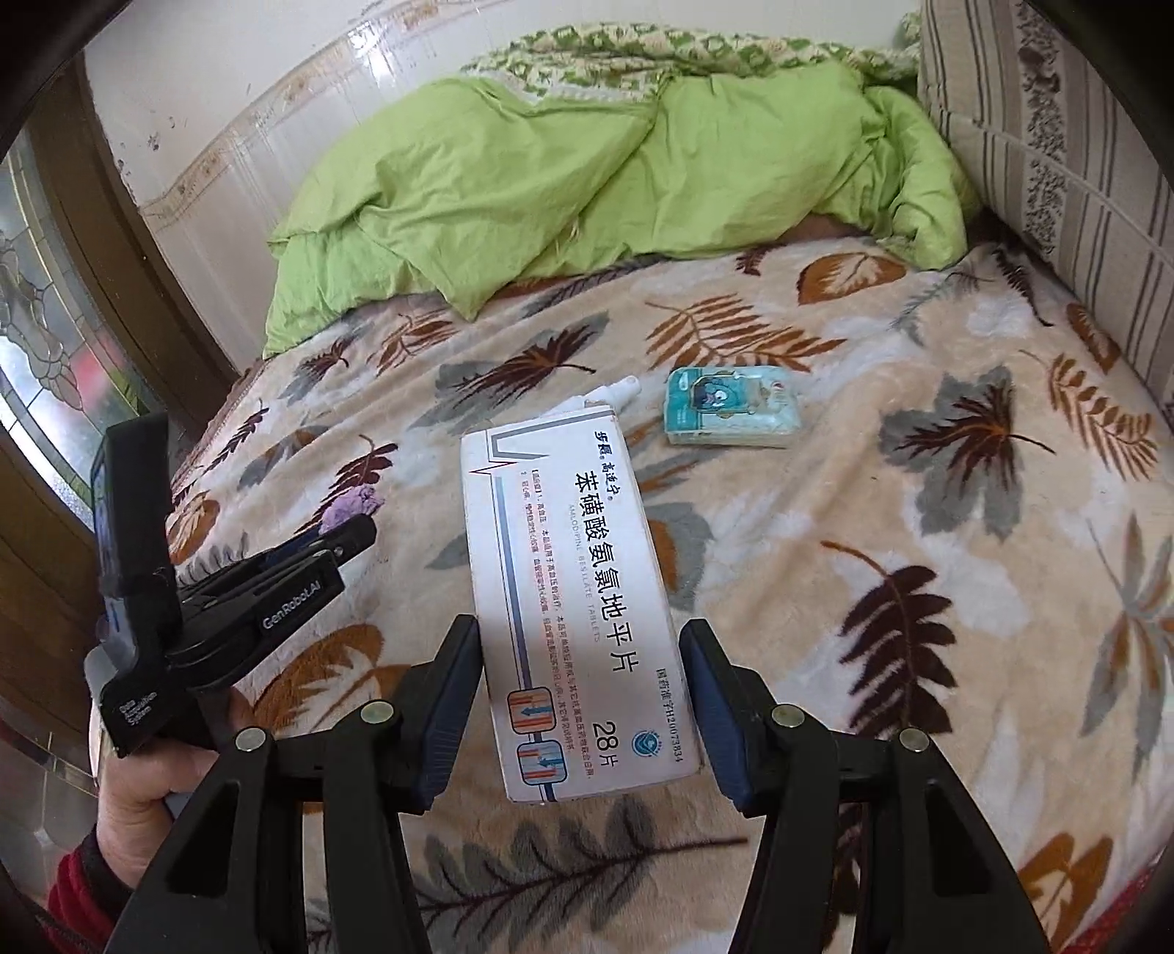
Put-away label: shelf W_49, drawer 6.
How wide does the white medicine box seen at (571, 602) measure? 4.9 cm wide.
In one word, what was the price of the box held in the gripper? Unknown
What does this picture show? A gripper holds a white box with Chinese writing above a leaf-patterned blanket, with a hand holding another gripper on the left.
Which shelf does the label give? Shelf W_49
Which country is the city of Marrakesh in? Marrakesh is in Morocco.
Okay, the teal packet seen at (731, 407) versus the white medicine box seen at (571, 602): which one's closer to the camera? The white medicine box is closer to the camera.
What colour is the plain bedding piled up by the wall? It is light green.
